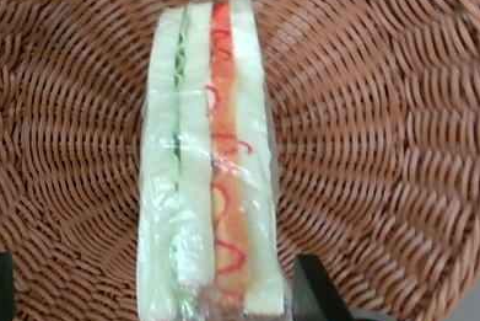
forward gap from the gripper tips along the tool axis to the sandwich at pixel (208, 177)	1.7 cm.
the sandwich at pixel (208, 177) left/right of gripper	Right.
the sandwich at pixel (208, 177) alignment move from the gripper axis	Right 1.8 cm and up 2.4 cm.
